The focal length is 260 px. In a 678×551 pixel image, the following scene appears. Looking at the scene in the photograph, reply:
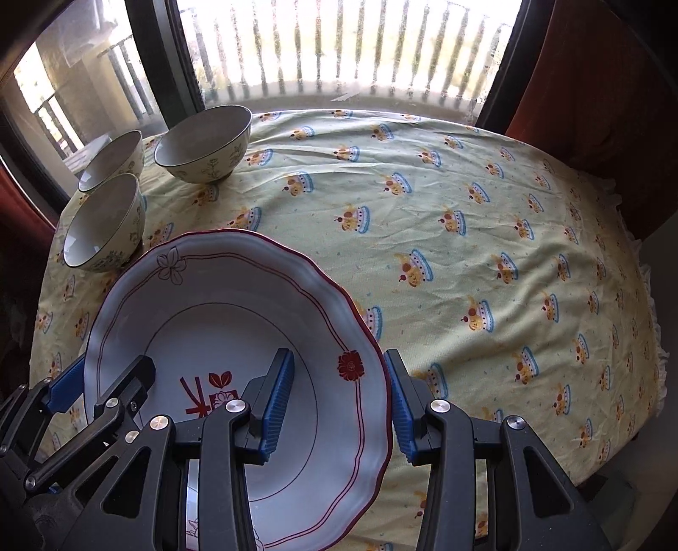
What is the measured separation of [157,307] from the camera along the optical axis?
0.12 m

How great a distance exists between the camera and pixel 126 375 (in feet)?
0.31

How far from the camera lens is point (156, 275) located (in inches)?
4.71

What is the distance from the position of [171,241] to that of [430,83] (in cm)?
64.3

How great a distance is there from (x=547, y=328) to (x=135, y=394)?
36.5 cm

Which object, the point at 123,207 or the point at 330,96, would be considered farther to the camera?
the point at 330,96

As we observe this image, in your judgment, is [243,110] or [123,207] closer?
[123,207]

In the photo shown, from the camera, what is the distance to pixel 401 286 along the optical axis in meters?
0.24

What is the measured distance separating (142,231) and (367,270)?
25.1cm

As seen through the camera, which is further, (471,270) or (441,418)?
(471,270)

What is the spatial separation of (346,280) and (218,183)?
0.689 ft

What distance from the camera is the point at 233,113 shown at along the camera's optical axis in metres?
0.26

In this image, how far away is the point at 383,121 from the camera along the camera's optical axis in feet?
1.12

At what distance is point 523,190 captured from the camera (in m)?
0.31

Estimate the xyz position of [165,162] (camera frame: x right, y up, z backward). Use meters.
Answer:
(-0.201, 0.150, -0.232)

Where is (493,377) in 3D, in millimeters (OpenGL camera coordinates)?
(151, -84, -209)

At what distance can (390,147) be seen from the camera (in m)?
0.32

